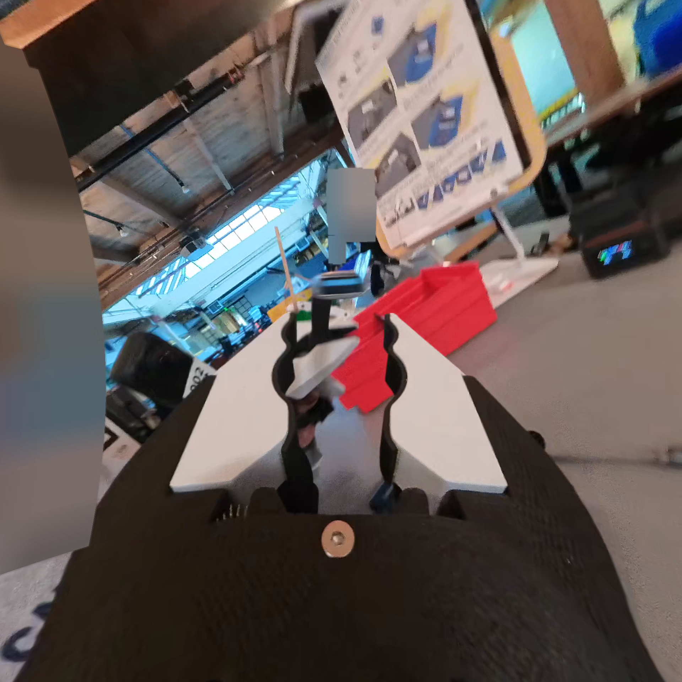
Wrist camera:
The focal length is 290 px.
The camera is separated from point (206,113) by 141.5 inches.
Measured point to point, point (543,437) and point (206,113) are 190.1 inches apart.
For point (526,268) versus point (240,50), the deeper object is point (240,50).
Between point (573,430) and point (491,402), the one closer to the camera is point (491,402).
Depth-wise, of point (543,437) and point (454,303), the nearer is point (543,437).
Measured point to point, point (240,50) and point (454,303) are 166.9 inches apart.
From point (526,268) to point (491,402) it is 22.7 inches.
